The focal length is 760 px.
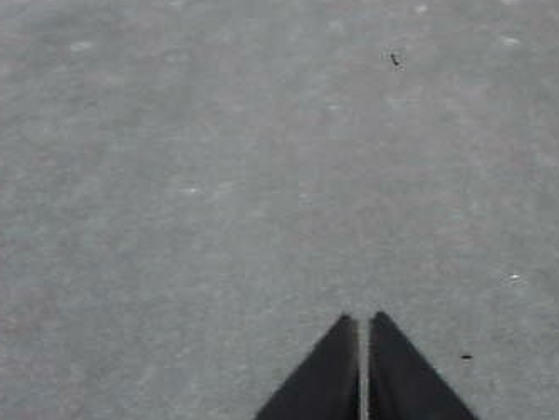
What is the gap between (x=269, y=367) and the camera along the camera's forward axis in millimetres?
278

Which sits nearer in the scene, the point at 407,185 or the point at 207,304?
the point at 207,304

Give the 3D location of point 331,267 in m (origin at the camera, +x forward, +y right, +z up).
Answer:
(0.316, 0.021, -0.024)

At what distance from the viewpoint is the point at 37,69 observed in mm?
504

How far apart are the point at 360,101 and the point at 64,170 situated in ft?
0.525

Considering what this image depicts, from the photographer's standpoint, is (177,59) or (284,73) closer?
(284,73)

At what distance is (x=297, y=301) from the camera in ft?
0.994

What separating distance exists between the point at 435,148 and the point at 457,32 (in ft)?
0.469

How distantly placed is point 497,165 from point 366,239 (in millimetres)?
82

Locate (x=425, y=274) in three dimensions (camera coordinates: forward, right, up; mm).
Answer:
(306, 59, -26)

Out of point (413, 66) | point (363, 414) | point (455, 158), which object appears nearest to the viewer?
point (363, 414)

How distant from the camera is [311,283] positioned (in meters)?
0.310

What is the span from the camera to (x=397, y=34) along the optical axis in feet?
1.616

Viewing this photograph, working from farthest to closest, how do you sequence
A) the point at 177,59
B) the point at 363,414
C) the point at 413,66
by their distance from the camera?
the point at 177,59 > the point at 413,66 > the point at 363,414

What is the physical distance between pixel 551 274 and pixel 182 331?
0.476ft

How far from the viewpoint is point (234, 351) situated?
286mm

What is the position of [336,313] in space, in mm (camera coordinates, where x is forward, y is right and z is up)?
(295, 22, -40)

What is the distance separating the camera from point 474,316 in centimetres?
28.3

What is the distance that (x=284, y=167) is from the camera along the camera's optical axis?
14.99 inches

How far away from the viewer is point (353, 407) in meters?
0.104

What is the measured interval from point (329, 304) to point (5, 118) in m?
0.251

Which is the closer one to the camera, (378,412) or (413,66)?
(378,412)

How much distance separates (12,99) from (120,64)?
0.221 feet
